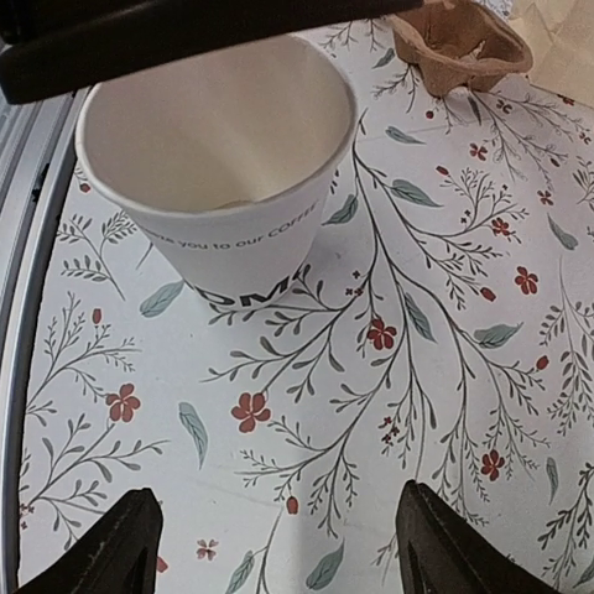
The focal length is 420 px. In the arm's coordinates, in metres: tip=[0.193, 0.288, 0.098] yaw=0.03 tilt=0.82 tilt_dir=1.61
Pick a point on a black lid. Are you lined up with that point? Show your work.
Black lid: at (72, 43)
Spot straight below the gripper: (277, 485)
Error right in the picture ≈ -0.025 m
Error up in the picture ≈ 0.061 m
Picture right, in the arm's axes = (cos(yaw), sin(yaw)) = (cos(0.03), sin(0.03)) = (1.000, 0.030)
Picture up, in the arm's axes = (-sin(yaw), cos(yaw)) = (-0.030, 1.000)
Move = error right × picture right + error up × picture up = -0.025 × (1.000, 0.030) + 0.061 × (-0.030, 1.000) = (-0.027, 0.060) m
Target = tip + move = (0.193, 0.288) + (-0.027, 0.060) = (0.166, 0.348) m
Distance to move = √((-0.027)² + 0.060²) = 0.066 m
Lined up (within 0.02 m)? 0.066 ≥ 0.02, so no
